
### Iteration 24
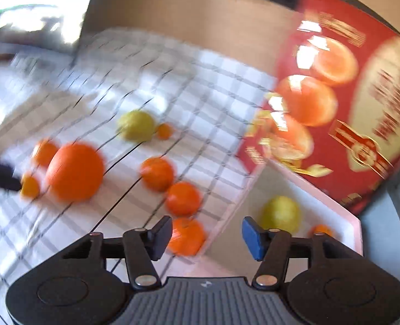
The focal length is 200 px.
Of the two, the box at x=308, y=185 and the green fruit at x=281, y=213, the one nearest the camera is the green fruit.
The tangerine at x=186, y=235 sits 8.0 inches from the camera.
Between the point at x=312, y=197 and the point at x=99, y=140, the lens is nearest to the point at x=312, y=197.

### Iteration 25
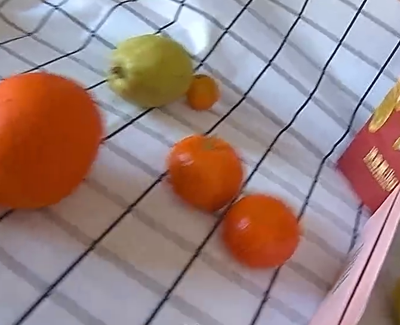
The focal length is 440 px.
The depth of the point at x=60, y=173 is 8.1 inches.

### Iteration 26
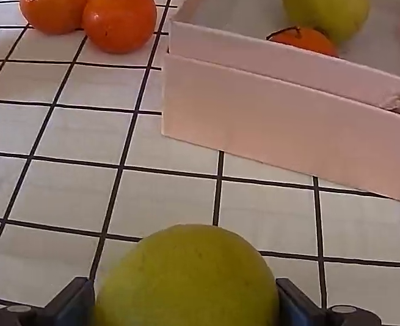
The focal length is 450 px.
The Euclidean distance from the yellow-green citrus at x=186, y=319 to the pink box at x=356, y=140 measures 5.0 inches.
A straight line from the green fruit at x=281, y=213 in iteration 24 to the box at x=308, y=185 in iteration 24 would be 3.1 inches long.
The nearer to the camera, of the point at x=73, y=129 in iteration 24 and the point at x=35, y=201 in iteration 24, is the point at x=35, y=201 in iteration 24.
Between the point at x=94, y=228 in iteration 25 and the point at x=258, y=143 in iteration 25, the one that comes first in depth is the point at x=94, y=228 in iteration 25.
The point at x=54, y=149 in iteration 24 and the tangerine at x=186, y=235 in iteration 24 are 8.5 inches apart.
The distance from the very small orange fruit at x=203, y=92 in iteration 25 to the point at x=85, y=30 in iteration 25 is 5.0 inches.
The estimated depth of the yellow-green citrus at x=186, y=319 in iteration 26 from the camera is 4.1 inches.
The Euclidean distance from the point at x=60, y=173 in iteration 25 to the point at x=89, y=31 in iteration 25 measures 8.9 inches.
